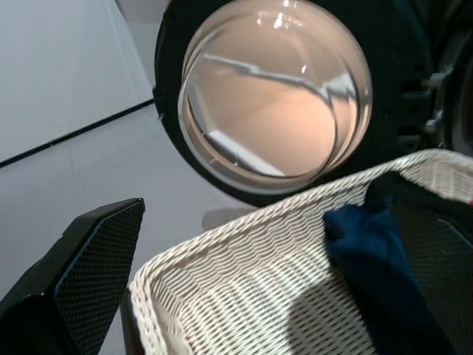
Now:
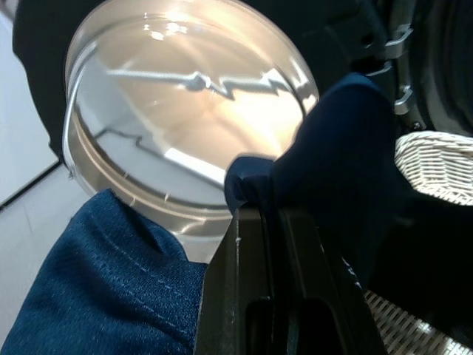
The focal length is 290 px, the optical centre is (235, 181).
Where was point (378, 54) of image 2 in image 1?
[424, 81]
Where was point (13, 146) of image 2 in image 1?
[76, 95]
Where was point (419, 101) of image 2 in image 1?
[446, 128]
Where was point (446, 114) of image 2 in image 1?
[464, 141]
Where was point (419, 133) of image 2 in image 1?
[440, 150]
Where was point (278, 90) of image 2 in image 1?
[345, 88]
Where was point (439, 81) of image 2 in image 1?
[464, 113]
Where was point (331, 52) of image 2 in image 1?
[390, 72]
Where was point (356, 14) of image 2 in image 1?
[416, 49]
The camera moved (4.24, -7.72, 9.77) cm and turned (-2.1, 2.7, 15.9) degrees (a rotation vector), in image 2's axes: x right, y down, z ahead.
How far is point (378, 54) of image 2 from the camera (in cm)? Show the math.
Match in image 1: (424, 81)
Lens distortion: small
With the camera's turn undone = (424, 81) rotated by (2.1, -2.7, -15.9) degrees = (373, 26)
Shift in y = 26 − 54 = -28 px
Pixels from centre = 26 − 181 = -155 px
Depth = (focal length × move down − pixels from centre × move ahead) / shift = (290 × (-7.72) − (-155) × 9.77) / (-28) = (-2238.8 − (-1514.35)) / (-28) = -724.45 / (-28) = 25.9 cm
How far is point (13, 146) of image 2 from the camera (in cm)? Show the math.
Match in image 1: (76, 95)
Lens distortion: too large to triangulate
Depth by eye ≈ 130.6 cm
